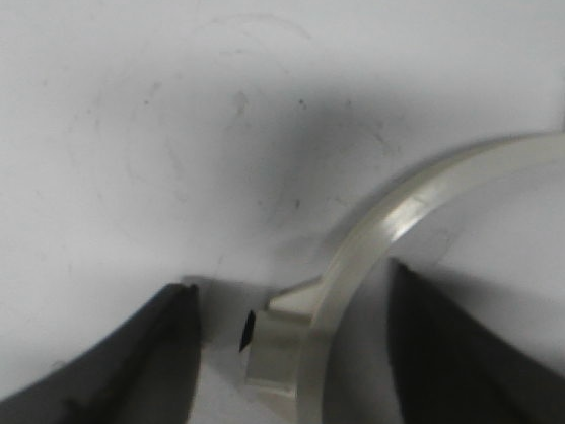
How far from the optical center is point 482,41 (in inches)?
4.72

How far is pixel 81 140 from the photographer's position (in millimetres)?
128

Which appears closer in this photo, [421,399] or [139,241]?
[421,399]

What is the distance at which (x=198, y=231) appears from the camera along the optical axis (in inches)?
5.03

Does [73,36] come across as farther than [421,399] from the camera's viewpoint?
Yes

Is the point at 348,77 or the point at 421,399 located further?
the point at 348,77

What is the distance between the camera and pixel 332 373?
128mm

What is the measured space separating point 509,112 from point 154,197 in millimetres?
91

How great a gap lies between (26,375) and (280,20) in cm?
11.3

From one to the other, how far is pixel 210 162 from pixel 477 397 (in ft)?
0.261

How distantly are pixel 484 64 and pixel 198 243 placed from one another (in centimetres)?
8.4

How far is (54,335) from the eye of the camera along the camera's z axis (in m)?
0.132

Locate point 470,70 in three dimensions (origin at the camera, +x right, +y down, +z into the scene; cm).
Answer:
(4.6, -3.5, 12.1)

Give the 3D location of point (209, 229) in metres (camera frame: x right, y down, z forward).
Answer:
(-0.019, 0.005, 0.127)

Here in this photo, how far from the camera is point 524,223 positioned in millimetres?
122

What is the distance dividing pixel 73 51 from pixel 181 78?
0.092 ft

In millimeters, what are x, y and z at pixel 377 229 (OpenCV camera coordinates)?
(22, 4, 117)

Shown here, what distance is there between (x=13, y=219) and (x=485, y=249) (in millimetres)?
120

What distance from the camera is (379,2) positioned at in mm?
121

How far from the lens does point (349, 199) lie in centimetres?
12.5

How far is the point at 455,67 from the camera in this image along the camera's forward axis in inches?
4.75
